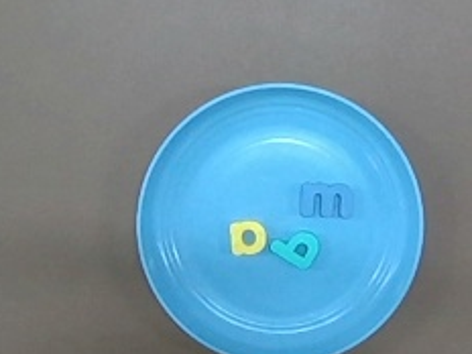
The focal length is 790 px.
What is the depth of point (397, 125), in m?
0.57
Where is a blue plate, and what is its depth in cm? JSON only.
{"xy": [281, 206], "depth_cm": 56.2}
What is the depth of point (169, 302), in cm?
54.9
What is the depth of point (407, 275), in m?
0.55
